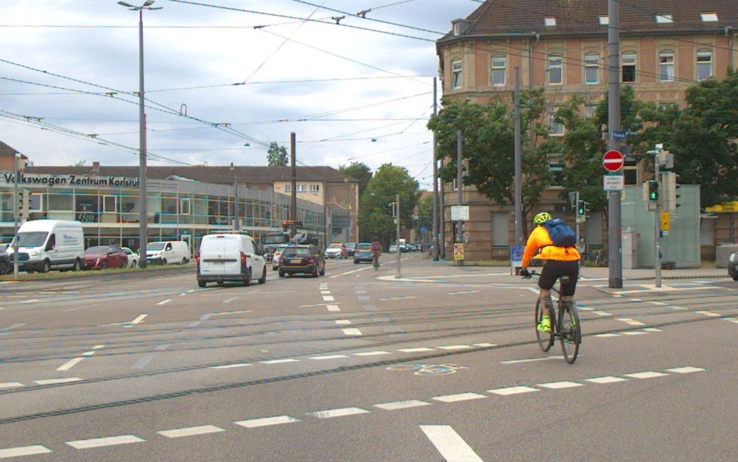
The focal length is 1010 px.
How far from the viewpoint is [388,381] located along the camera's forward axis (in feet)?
33.2

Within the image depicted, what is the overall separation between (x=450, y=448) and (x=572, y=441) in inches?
39.0

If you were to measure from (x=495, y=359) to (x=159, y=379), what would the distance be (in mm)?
3988

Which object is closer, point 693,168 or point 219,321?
point 219,321

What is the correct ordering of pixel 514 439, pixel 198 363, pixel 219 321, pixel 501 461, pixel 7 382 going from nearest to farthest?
pixel 501 461 < pixel 514 439 < pixel 7 382 < pixel 198 363 < pixel 219 321

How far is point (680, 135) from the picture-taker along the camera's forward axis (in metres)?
63.0

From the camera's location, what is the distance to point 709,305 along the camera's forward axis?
2183cm

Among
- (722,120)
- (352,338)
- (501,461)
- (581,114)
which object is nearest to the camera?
(501,461)

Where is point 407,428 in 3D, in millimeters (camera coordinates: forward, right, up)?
(7824, 297, -1464)

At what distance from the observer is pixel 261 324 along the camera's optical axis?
17621 millimetres

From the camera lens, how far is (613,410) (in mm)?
8811

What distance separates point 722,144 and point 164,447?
5985 cm

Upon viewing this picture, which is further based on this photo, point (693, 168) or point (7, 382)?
point (693, 168)

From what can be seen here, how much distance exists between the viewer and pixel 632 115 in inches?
2509

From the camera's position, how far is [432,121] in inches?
2565

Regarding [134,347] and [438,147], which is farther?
[438,147]

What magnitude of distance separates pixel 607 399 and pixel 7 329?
11257mm

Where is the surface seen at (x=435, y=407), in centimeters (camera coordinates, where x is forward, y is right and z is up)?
(874, 58, -146)

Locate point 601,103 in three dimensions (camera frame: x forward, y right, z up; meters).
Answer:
(63.96, 14.74, 7.70)

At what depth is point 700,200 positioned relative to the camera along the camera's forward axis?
6313 centimetres

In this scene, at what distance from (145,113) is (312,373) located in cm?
4817

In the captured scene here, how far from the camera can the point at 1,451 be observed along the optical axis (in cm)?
681

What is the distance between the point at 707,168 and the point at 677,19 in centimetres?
1295
